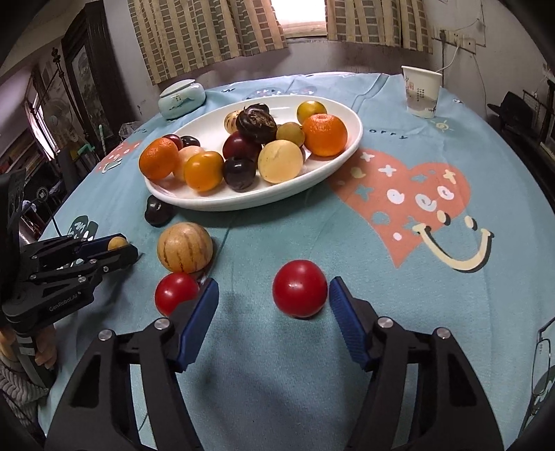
Ranking the spot at (373, 208) and the spot at (175, 332) by distance from the camera, which comes out farther? -> The spot at (373, 208).
how far away is the spot at (120, 93) from the camera in this shot -> Approx. 104.8 cm.
how far past the spot at (162, 326) is the spot at (197, 245), depth-wise -> Approx. 7.1 cm.
Find the distance between the spot at (174, 280) and the camera. -> Approx. 12.0 cm.
Along the viewing direction, how far away is the spot at (264, 183)? -> Approx. 19.3 cm.
